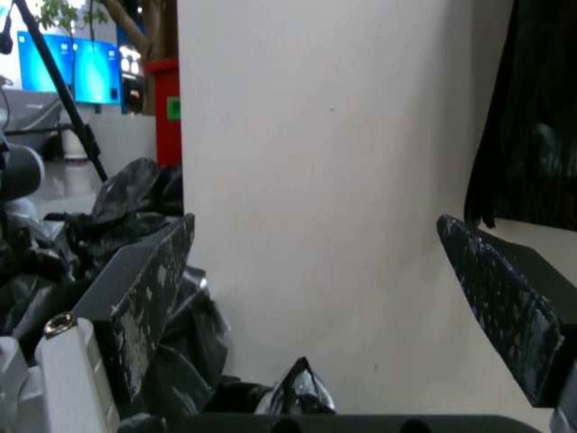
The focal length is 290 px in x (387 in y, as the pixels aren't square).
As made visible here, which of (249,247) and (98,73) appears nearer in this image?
(249,247)

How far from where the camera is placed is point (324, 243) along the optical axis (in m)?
0.491

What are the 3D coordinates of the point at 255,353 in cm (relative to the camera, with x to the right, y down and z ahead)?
(-5.9, 19.2, 55.6)

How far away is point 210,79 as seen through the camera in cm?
50.6

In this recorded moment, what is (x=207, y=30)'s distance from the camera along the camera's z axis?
1.623 feet

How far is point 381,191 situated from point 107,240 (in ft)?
1.584

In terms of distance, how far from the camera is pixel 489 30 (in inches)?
15.24

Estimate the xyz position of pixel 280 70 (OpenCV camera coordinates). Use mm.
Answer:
(-11, -178, 471)

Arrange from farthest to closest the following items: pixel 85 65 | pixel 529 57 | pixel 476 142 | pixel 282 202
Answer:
1. pixel 85 65
2. pixel 282 202
3. pixel 476 142
4. pixel 529 57

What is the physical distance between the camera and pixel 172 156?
68.7cm

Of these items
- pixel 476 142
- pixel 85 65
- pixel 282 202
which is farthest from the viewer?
pixel 85 65

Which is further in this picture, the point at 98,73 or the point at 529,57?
the point at 98,73

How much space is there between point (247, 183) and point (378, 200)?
0.220 metres

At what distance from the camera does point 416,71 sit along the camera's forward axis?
0.418 metres

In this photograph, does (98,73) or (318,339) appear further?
(98,73)

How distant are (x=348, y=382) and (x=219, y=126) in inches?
15.96

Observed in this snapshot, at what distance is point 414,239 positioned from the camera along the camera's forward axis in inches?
17.80

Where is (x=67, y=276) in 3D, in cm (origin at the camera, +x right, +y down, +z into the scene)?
(-31.9, 6.4, 42.3)

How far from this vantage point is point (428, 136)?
0.426 meters

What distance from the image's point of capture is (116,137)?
2.574ft

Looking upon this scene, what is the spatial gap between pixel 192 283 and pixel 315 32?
1.102 ft

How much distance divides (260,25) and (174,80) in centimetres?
29.8

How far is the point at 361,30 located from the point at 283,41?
0.395 feet
